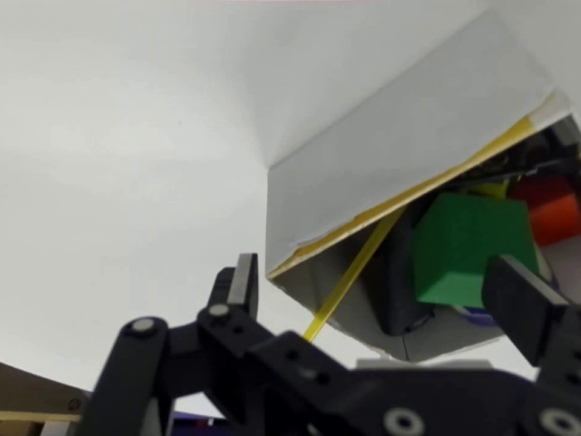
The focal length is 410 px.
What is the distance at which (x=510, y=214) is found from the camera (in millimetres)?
226

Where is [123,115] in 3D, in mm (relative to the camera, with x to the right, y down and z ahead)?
(-114, -69, 280)

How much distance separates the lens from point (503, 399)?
0.078 m

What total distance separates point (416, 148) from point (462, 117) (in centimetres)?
2.6

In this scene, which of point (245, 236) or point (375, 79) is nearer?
point (375, 79)

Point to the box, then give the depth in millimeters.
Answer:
[390, 140], 232 millimeters

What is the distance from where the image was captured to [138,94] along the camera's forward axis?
0.269m

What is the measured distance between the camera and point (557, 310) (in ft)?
0.388

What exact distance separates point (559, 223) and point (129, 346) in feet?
0.964

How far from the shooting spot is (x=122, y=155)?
30.4 centimetres

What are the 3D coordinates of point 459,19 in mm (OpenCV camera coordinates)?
(96, -114, 237)

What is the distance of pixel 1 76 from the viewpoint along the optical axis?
0.258m

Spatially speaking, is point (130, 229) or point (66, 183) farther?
point (130, 229)

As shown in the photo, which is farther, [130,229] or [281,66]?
[130,229]

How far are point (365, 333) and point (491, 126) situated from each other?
19.2 centimetres

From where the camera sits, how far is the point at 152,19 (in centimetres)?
23.5

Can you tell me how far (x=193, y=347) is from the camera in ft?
0.356

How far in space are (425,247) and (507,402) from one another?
168mm
